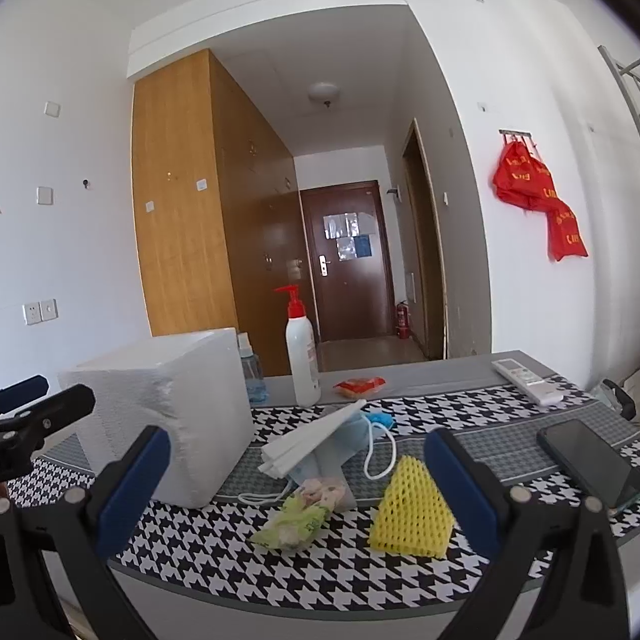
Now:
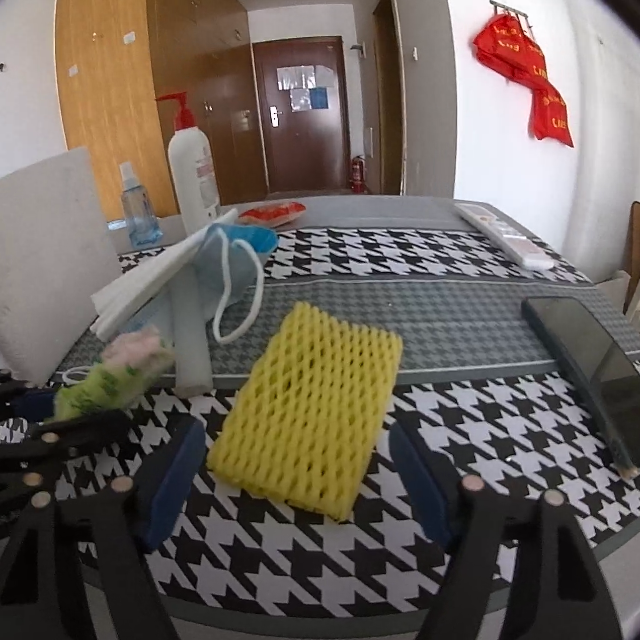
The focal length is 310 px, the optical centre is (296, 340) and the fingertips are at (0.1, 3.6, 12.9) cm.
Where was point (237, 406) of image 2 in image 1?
[381, 512]
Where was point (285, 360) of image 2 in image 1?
[402, 487]
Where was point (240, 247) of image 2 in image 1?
[377, 427]
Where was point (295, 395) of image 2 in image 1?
[410, 504]
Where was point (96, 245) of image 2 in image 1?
[242, 403]
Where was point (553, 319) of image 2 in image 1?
[558, 439]
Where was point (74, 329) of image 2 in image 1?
[229, 465]
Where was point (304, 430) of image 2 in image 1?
[418, 519]
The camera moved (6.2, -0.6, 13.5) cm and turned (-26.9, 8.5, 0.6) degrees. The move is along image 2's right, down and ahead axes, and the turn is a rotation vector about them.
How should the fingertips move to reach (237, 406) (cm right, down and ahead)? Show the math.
Same point in image 1: (381, 512)
Lens distortion: too large to triangulate
Estimated depth ≈ 14.1 cm
Right of the camera ≈ -2.8 cm
Down from the camera ≈ 3.1 cm
Offset = (right, down, depth) - fingertips = (-2.8, 3.1, 14.1) - (0.1, 3.6, 12.9) = (-2.9, -0.5, 1.2) cm
Between the fingers? maybe
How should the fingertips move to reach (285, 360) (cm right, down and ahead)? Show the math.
Same point in image 1: (402, 487)
Lens distortion: too large to triangulate
Estimated depth ≈ 15.6 cm
Right of the camera = (x - centre x) * depth / focal length = (285 - 296) * 15.6 / 310 = -0.6 cm
Down from the camera = (y - centre y) * depth / focal length = (360 - 340) * 15.6 / 310 = 1.0 cm
Offset = (right, down, depth) - fingertips = (-0.6, 1.0, 15.6) - (0.1, 3.6, 12.9) = (-0.7, -2.6, 2.7) cm
Between the fingers? no
